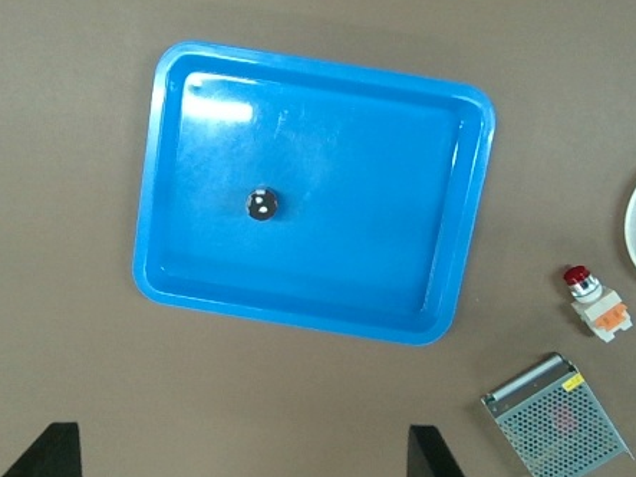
**Is point (33, 134) at less than 1000 millimeters from the camera? (Y/N)**
Y

**Taking depth into account, what's the distance between point (10, 125) and point (353, 220)? Tell me briefly.**
Close to 372 millimeters.

**If I'm looking through this camera, how far away is point (220, 142)? Tell me briefly.**
The depth is 571 millimeters.

